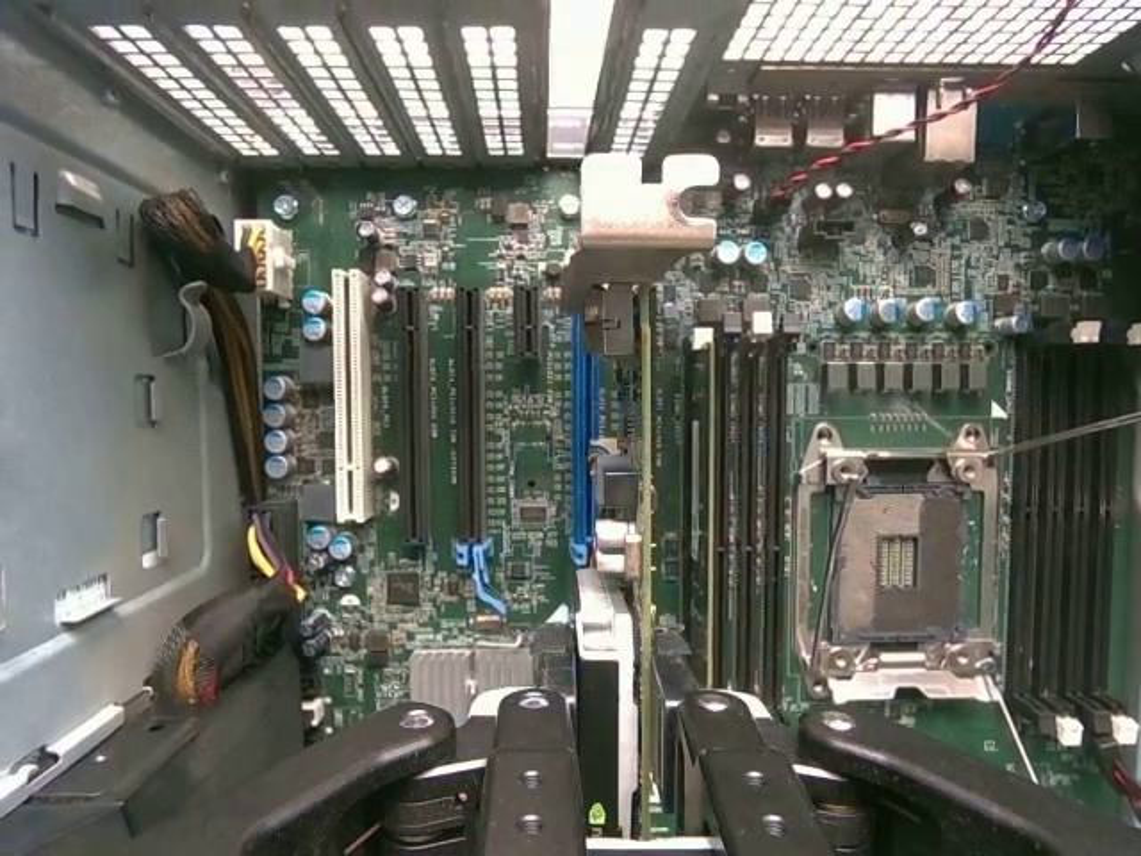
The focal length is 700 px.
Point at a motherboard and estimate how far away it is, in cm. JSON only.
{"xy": [865, 339], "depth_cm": 25.5}
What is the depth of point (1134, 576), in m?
0.263
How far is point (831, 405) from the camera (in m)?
0.256
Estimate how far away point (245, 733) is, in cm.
19.2
